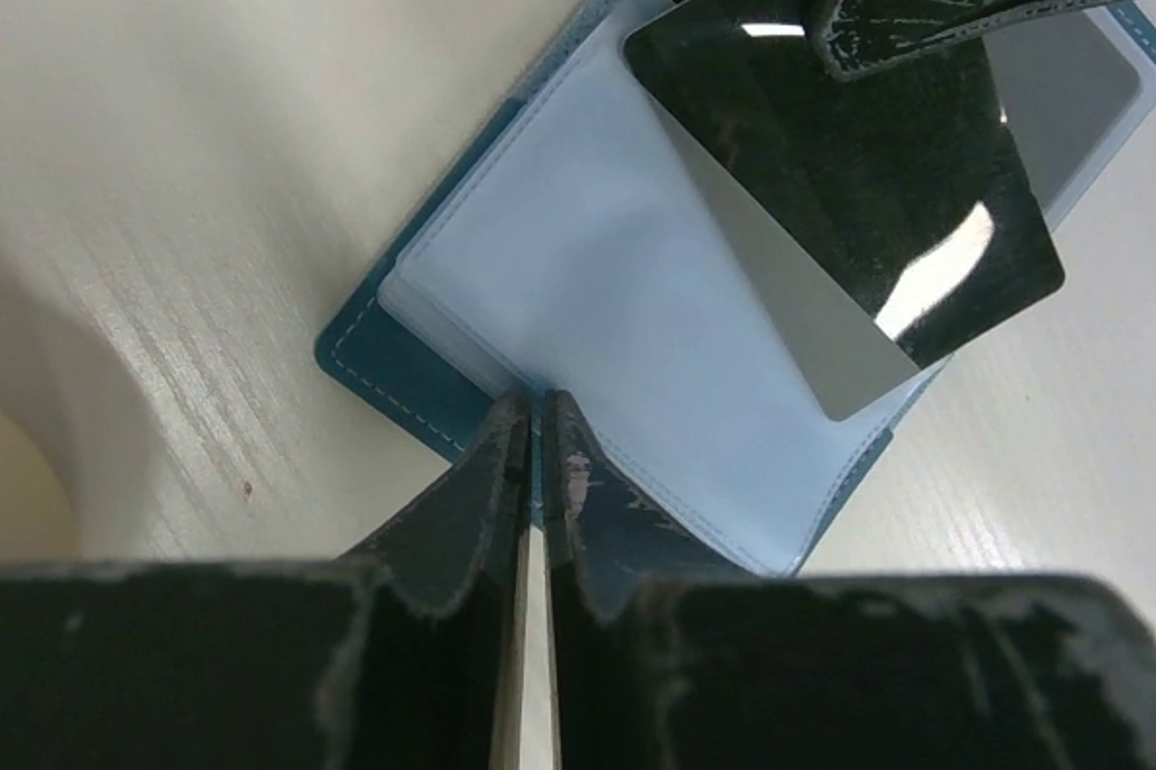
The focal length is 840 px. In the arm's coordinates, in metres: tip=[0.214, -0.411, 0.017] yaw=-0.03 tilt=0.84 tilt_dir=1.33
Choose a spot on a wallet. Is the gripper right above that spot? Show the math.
Wallet: at (559, 280)
Going straight down, the gripper lands at: (526, 403)
Offset right in the picture ≈ 0.004 m
Offset up in the picture ≈ 0.023 m
Picture right, in the arm's axes = (cos(yaw), sin(yaw)) = (cos(-0.03), sin(-0.03)) = (1.000, -0.030)
Picture up, in the arm's axes = (-sin(yaw), cos(yaw)) = (0.030, 1.000)
Move = offset right × picture right + offset up × picture up = 0.004 × (1.000, -0.030) + 0.023 × (0.030, 1.000) = (0.005, 0.023) m
Target = tip + move = (0.214, -0.411) + (0.005, 0.023) = (0.219, -0.388) m
Distance to move = √(0.005² + 0.023²) = 0.024 m
Lined up (within 0.02 m)? 0.024 ≥ 0.02, so no
